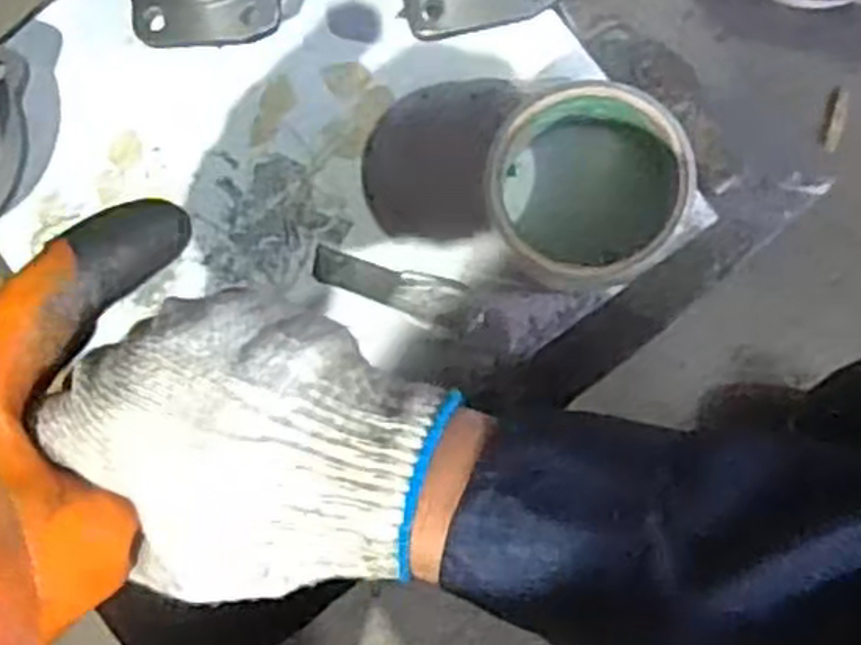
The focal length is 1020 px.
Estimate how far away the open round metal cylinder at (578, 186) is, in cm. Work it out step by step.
Edges: (484, 186), (698, 186)
Real size: about 9.9 cm
Apparent size = 698 - 484 = 214 px
Depth = focal length * real size / apparent size = 1020 * 9.9 / 214 = 47.2 cm
